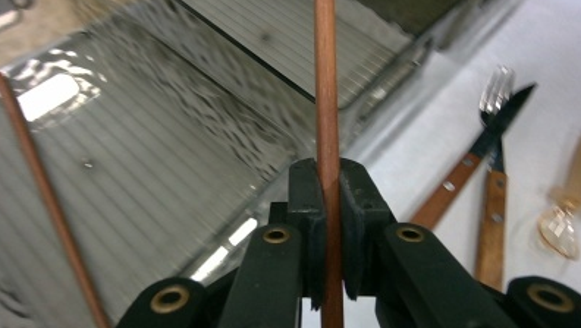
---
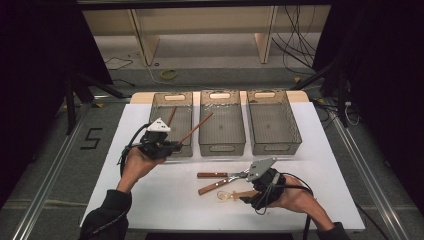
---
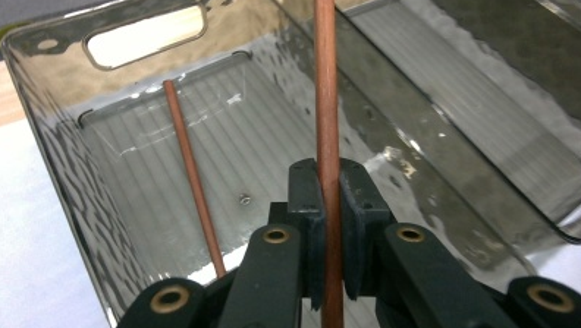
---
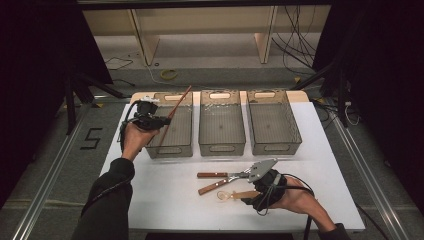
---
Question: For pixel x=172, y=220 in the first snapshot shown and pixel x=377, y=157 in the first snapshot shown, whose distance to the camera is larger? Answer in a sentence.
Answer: The farther one is pixel x=377, y=157 in the first snapshot shown.

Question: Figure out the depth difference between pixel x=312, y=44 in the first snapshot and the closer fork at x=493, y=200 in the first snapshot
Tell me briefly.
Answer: Around 3.1 inches deeper.

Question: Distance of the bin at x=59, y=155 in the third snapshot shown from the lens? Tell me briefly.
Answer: Around 6.3 inches.

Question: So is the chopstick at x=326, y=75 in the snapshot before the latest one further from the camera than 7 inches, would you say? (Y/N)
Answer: N

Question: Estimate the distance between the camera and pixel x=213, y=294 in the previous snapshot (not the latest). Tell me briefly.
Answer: Around 2.5 inches.

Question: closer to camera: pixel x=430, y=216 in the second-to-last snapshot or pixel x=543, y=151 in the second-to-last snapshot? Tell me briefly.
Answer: Should be pixel x=430, y=216 in the second-to-last snapshot.

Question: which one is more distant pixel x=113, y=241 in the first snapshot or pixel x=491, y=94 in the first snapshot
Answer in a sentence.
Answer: That's pixel x=491, y=94 in the first snapshot.

